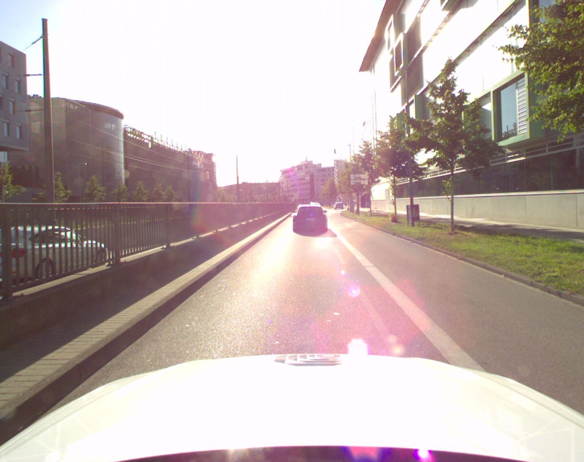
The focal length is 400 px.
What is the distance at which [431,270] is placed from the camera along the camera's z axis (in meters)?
8.87

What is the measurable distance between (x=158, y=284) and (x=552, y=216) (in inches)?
682

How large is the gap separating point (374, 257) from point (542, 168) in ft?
67.5

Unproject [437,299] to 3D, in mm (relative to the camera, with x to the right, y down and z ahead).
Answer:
(2242, 1031, 6293)

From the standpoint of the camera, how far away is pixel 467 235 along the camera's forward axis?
1479cm

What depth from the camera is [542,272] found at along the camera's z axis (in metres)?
7.70

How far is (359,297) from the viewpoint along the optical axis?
660 centimetres

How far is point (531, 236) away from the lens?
13.0m

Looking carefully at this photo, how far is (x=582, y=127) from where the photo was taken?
7.81 metres

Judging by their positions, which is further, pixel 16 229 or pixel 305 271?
pixel 305 271

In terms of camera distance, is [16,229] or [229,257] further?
[229,257]

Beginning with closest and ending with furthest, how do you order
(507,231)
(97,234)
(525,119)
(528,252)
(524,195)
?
(97,234) → (525,119) → (528,252) → (507,231) → (524,195)

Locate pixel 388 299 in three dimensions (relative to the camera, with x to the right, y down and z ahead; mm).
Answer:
(1511, 1051, 6444)

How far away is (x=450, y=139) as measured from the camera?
15.5m

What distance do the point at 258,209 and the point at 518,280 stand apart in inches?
780

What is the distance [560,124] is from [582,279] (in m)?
3.49

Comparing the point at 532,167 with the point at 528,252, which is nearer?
the point at 528,252

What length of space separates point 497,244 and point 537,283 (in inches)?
211

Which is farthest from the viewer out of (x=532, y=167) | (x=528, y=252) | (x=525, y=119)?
(x=532, y=167)

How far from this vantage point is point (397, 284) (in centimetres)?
750

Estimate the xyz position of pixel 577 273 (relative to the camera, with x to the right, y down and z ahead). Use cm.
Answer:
(524, 77, 740)

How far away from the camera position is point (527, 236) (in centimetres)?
1325

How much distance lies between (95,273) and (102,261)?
1.07 feet
